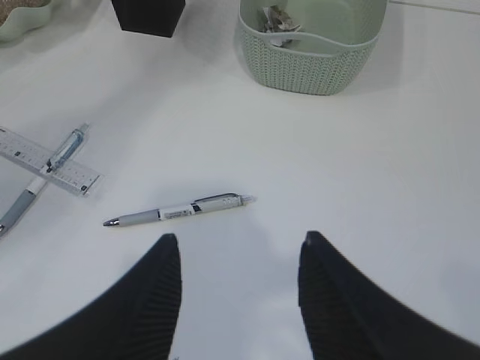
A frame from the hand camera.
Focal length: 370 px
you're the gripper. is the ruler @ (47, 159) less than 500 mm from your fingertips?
yes

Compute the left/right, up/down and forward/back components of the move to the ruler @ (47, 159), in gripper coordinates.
202 mm left, 87 mm down and 276 mm forward

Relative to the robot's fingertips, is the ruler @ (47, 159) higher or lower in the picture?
higher

